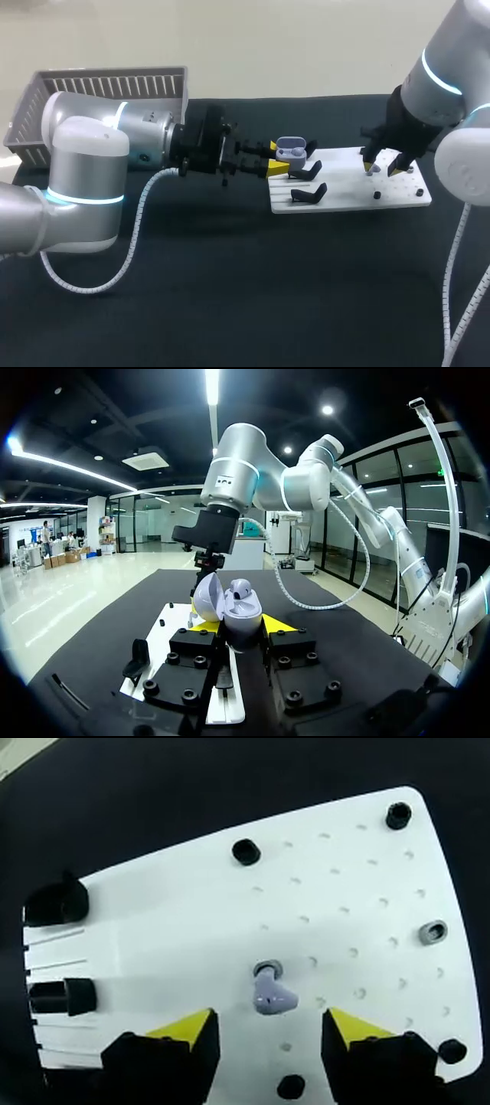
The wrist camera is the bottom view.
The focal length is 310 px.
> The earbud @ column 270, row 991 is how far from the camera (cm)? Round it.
Somewhere near 12 cm.
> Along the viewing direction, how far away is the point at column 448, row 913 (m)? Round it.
0.13 m from the camera.
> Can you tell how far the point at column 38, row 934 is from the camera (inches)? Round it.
Looks like 8 in.
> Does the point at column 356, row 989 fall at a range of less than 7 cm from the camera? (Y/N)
N
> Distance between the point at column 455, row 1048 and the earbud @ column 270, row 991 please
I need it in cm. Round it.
9 cm
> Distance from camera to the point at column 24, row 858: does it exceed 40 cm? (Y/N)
N
